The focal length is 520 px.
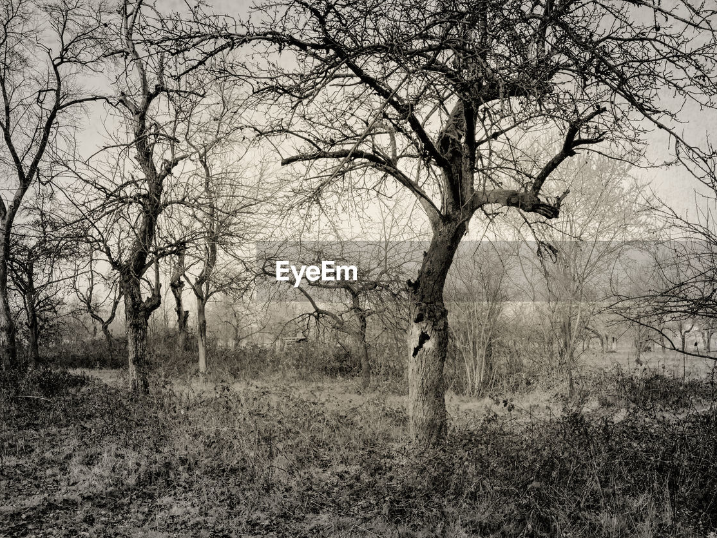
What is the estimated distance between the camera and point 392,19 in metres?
4.23

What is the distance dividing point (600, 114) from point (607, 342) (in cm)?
1878

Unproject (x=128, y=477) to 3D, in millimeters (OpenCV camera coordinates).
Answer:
(-2871, 2603, 6624)

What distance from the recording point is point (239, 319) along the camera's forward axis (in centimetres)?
2260

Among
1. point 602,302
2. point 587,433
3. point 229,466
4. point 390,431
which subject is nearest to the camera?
point 587,433

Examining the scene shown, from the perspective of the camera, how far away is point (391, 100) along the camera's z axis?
17.9ft

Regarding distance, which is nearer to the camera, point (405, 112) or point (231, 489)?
point (405, 112)

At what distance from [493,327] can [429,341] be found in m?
8.56

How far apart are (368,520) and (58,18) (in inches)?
568

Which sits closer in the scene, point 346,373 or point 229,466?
point 229,466

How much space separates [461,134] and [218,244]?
14.9 feet

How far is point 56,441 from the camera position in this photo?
8.18 meters

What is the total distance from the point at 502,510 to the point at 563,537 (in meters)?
0.67

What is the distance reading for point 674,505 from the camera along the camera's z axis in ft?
14.8

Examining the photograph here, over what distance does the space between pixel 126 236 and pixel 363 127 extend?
474 centimetres

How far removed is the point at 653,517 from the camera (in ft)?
14.4

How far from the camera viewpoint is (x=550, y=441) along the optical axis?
233 inches

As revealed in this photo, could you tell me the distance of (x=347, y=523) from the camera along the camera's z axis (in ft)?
16.3

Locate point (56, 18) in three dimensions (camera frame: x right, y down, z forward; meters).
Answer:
(-7.61, -6.32, 13.48)

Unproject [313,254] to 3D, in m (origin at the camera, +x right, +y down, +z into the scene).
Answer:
(-1.32, -0.42, 15.37)

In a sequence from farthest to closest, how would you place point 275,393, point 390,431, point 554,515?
1. point 275,393
2. point 390,431
3. point 554,515

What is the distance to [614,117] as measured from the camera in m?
4.57

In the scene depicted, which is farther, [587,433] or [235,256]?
[235,256]
